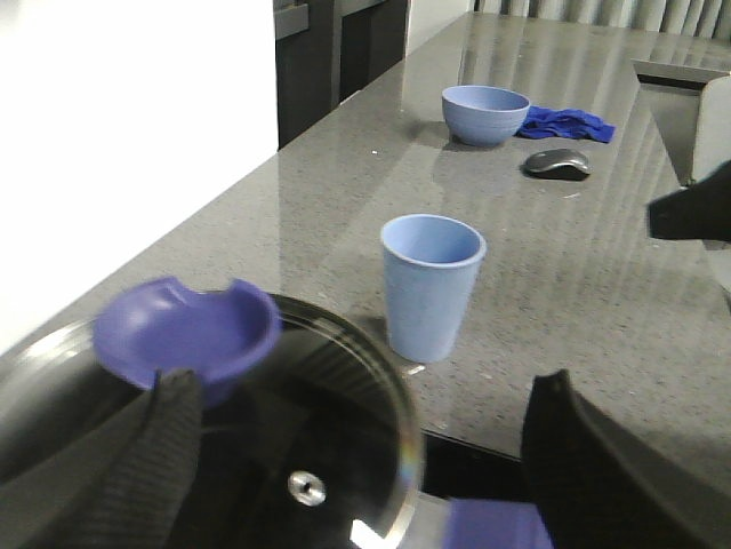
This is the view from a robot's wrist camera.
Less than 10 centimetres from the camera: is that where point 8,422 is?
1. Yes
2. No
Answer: 2
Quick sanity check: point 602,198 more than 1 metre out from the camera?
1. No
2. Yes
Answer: 1
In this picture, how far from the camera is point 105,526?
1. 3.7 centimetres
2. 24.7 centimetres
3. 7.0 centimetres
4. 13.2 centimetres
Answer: 3
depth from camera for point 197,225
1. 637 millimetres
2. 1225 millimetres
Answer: 1
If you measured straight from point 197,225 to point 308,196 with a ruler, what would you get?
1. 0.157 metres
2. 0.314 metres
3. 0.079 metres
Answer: 1
